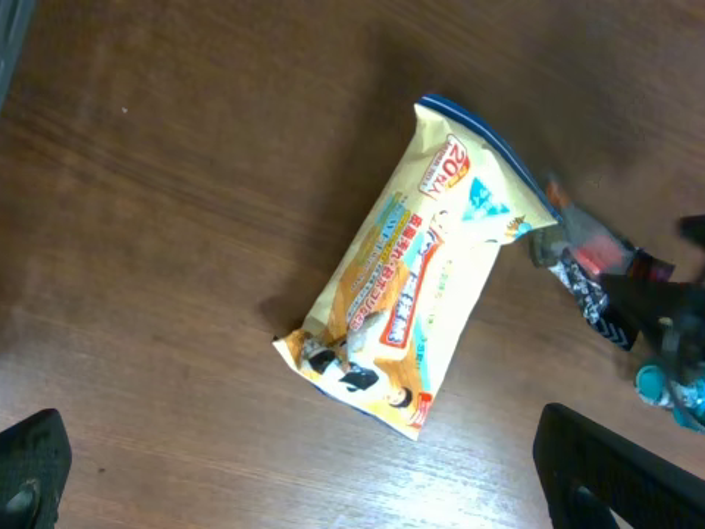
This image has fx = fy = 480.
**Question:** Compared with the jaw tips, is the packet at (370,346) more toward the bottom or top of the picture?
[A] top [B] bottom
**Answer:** A

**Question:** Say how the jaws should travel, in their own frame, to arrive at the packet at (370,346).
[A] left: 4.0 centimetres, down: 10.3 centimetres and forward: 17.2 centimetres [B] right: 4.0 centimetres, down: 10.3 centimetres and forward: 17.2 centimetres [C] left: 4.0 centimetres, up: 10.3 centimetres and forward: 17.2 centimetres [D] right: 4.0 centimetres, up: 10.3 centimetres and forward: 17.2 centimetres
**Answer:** B

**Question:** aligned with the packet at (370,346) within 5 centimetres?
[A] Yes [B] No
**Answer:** B

